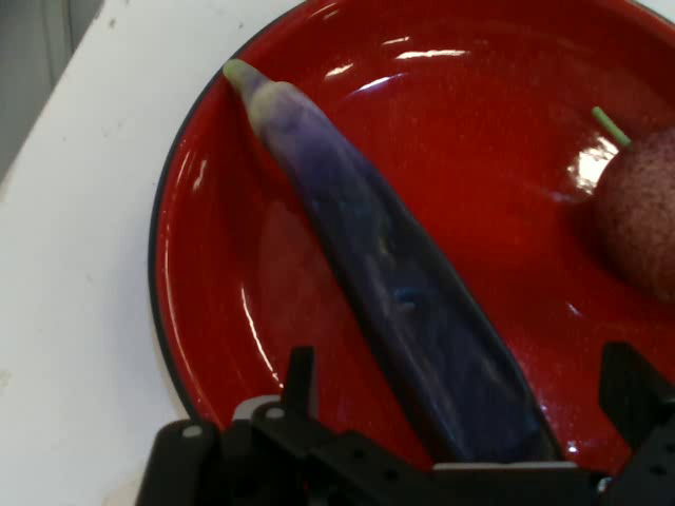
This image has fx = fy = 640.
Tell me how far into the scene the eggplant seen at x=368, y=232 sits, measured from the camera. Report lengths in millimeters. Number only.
219
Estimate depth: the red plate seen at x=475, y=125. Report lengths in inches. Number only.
11.2
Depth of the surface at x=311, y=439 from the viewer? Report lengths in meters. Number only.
0.118
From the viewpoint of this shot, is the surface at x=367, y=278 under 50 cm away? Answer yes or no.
Yes
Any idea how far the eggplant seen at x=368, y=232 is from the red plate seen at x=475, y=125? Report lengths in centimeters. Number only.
9.5
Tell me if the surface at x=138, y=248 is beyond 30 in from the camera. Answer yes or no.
No
